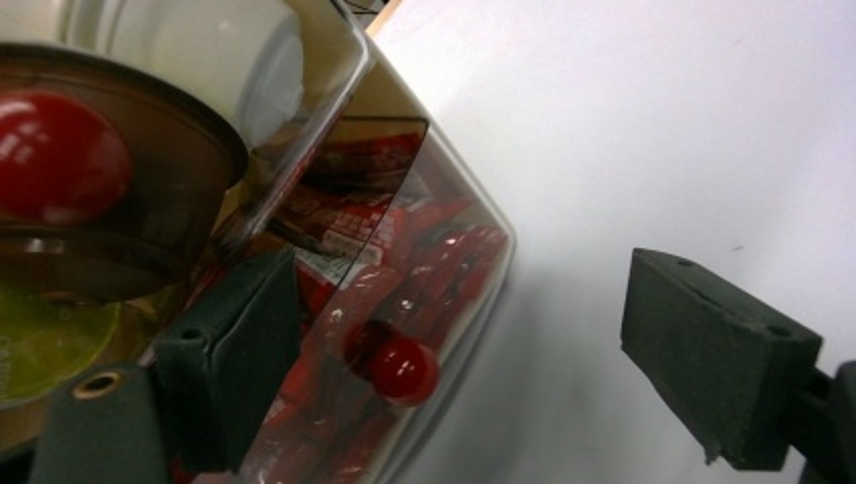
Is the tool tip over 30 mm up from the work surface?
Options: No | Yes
Yes
